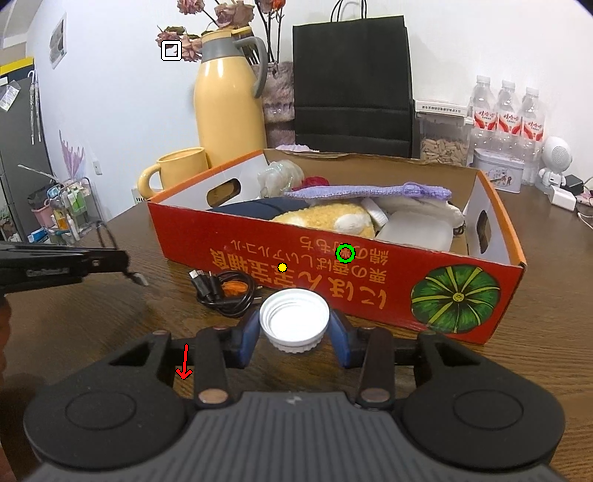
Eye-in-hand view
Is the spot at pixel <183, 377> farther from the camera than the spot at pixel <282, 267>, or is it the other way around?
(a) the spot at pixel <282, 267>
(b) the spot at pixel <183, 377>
a

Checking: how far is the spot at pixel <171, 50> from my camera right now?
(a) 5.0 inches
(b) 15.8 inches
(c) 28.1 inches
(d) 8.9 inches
c

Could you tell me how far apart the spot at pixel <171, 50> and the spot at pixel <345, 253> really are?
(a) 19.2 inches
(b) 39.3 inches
b

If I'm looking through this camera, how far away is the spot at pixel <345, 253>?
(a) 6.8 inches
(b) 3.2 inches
a

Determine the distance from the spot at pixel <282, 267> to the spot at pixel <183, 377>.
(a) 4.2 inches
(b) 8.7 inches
a

